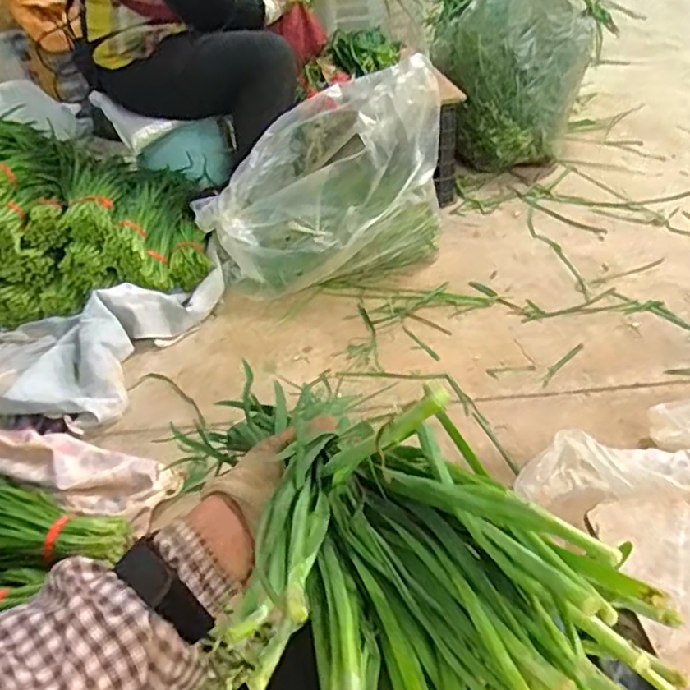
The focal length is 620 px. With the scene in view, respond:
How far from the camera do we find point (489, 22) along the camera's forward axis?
1.692 meters

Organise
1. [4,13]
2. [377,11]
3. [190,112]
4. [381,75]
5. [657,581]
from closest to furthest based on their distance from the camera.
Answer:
1. [657,581]
2. [381,75]
3. [190,112]
4. [4,13]
5. [377,11]

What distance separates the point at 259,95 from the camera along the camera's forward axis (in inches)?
63.09

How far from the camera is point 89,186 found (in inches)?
60.52

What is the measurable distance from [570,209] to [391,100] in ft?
2.018

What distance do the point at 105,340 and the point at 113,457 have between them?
307 mm

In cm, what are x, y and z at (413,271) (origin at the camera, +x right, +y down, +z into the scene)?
(16.4, -17.5, 147.5)

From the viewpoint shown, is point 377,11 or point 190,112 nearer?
point 190,112

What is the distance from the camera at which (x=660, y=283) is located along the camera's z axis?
1.388 metres

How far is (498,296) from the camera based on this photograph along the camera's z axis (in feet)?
4.552

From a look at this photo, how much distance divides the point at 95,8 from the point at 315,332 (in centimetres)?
92.0

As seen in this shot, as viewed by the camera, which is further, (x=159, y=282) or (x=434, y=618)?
(x=159, y=282)

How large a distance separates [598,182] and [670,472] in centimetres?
120.8

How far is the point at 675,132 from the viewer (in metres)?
1.995

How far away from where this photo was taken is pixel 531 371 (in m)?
1.194

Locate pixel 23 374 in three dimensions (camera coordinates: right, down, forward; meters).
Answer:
(-0.656, 0.059, 1.261)

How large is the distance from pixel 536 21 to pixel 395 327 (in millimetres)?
977

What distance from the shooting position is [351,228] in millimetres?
1399

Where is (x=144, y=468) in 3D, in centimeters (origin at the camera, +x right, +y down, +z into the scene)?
(-34.0, 21.0, 104.8)

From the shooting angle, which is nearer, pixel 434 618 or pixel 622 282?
pixel 434 618

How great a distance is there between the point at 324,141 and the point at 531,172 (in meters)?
0.686

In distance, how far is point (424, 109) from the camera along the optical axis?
4.639 feet

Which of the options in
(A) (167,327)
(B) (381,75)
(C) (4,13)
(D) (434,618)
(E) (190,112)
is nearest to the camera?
(D) (434,618)
